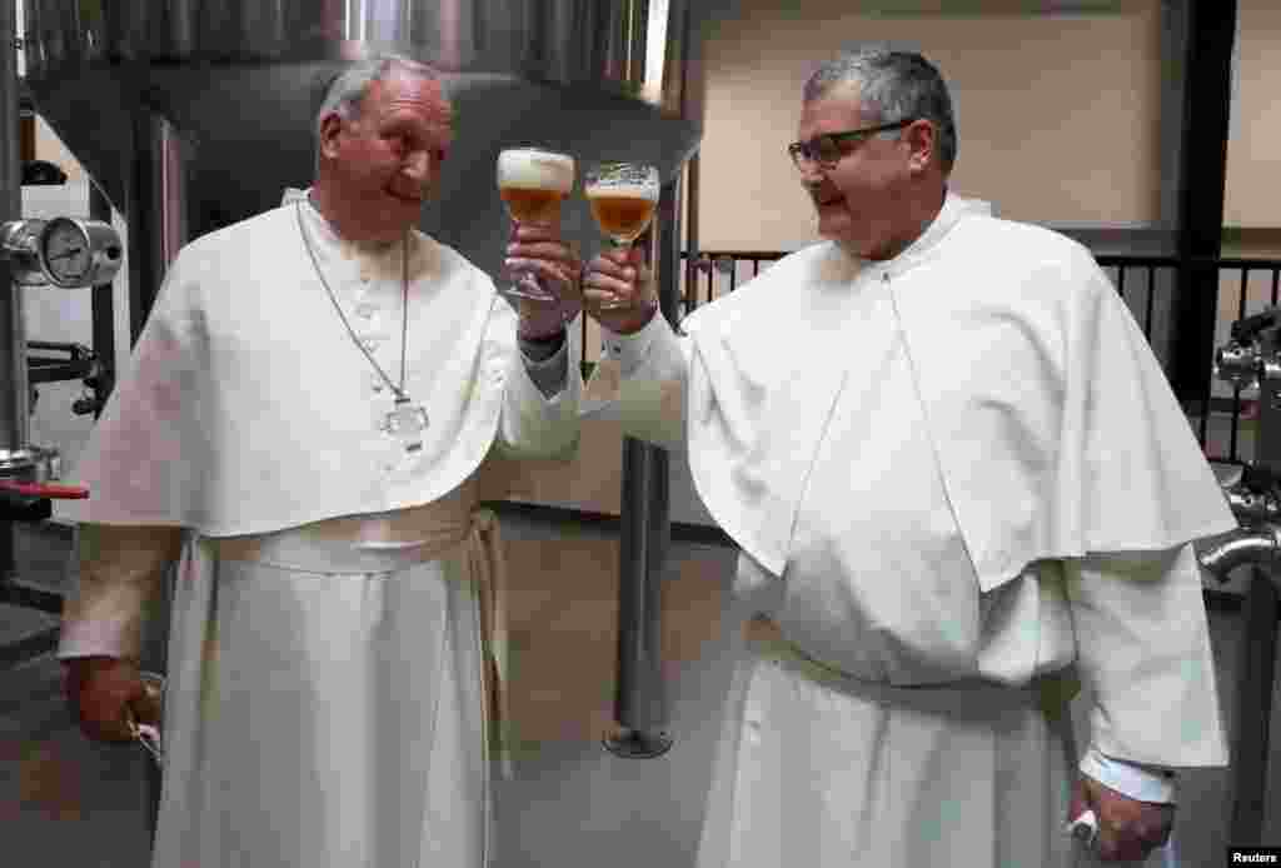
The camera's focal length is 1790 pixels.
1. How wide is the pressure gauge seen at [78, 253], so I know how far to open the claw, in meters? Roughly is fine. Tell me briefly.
Looks like 0.1m.
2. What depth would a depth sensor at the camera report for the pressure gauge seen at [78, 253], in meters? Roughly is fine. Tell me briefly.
Depth: 2.4m.
